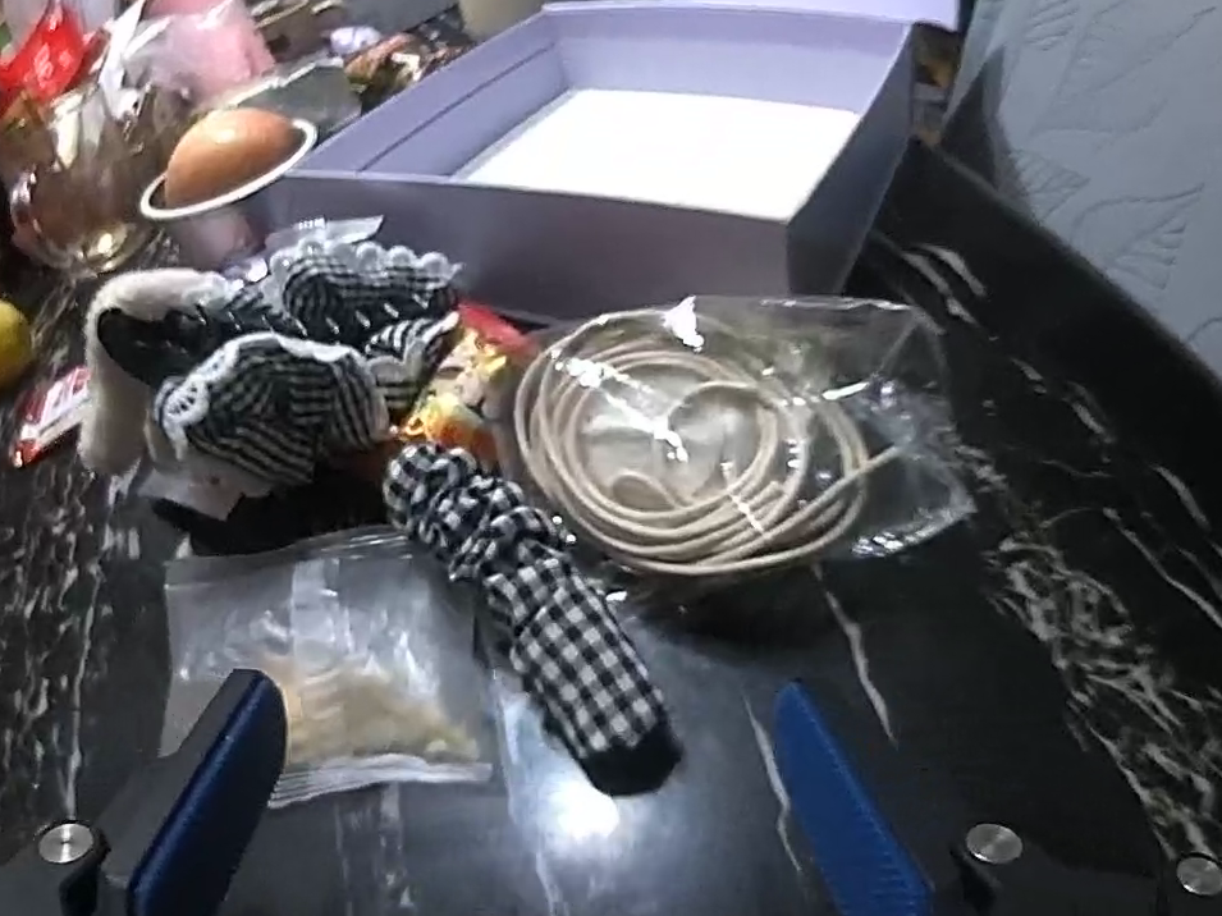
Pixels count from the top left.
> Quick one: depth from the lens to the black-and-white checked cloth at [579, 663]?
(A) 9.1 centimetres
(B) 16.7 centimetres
B
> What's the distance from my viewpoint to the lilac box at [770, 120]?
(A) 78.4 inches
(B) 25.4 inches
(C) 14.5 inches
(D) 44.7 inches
C
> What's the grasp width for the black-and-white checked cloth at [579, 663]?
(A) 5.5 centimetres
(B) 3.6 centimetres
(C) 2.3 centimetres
C
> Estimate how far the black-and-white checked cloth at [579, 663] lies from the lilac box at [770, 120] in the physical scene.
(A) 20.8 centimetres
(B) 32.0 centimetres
B
